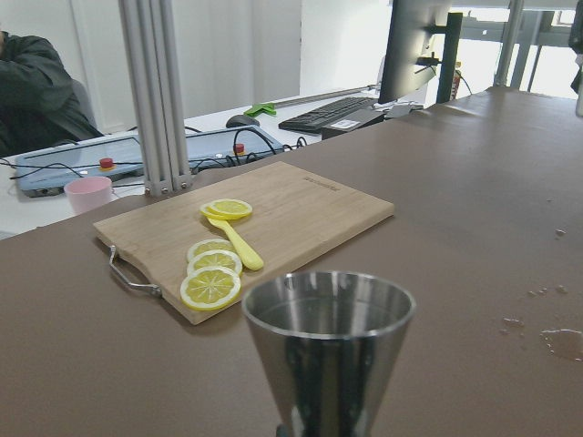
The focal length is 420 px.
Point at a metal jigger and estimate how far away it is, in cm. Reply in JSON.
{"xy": [334, 378], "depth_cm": 11.2}
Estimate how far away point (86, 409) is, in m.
0.324
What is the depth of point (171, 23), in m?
0.563
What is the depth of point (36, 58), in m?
1.226
